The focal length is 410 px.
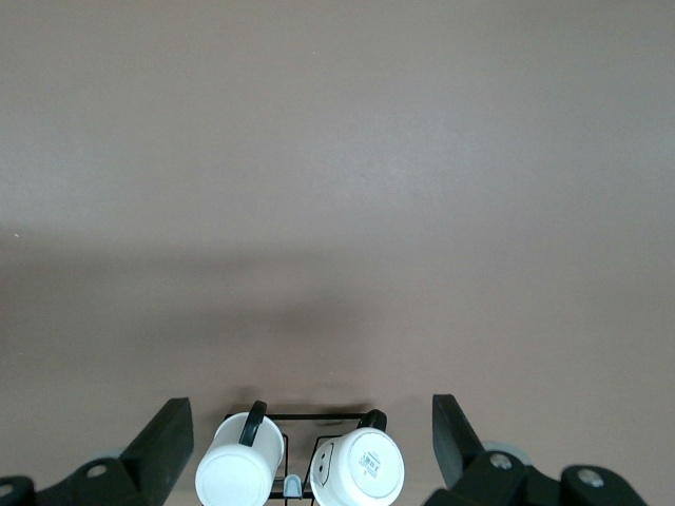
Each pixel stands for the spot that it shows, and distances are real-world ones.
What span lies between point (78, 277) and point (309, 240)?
33.3cm

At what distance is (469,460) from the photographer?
0.112 m

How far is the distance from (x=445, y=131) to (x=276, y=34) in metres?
0.258

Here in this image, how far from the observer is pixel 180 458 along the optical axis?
13.9cm

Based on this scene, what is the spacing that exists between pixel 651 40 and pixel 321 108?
0.448 metres

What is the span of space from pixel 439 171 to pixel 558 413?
0.407 meters

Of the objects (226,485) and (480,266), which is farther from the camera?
(480,266)

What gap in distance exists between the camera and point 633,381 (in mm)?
605

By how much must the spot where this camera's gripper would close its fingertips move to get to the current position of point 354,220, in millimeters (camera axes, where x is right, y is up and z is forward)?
(31, 107, 405)

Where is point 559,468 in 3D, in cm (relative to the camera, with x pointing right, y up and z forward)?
(33.8, -33.0, 62.3)

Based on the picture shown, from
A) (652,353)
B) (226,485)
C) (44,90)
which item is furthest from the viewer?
(652,353)

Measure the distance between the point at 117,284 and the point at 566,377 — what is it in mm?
670

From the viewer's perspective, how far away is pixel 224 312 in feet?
1.916

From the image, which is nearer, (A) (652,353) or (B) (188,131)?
(B) (188,131)

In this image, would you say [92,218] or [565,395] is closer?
[92,218]

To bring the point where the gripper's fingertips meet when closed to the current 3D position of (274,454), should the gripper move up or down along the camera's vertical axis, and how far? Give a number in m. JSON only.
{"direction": "down", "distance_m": 0.186}

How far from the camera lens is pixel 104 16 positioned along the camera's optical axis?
1.731 feet

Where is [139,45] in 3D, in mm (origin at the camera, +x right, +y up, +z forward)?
(-264, 275, 533)

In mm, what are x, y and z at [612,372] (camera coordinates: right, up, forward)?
(406, -176, 602)

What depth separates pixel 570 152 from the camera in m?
0.558

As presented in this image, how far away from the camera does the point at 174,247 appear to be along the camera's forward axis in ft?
1.871

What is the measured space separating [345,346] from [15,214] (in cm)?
49.7

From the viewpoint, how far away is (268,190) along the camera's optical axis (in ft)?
1.841

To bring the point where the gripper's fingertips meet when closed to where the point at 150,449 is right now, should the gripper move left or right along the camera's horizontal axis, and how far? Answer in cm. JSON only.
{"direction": "left", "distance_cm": 4.4}

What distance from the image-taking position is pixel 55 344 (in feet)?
1.922

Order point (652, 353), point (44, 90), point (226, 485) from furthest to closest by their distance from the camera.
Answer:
1. point (652, 353)
2. point (44, 90)
3. point (226, 485)

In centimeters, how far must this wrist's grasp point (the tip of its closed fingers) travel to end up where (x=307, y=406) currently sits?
47.2
